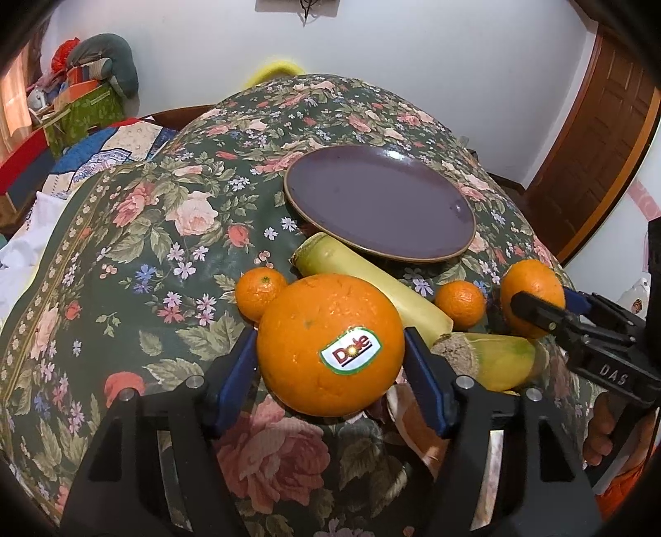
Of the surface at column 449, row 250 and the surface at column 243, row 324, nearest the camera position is the surface at column 243, row 324.
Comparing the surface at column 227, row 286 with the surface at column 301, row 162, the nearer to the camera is the surface at column 227, row 286.
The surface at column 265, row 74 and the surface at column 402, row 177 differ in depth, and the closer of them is the surface at column 402, row 177.
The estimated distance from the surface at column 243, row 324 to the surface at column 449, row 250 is 16.6cm.
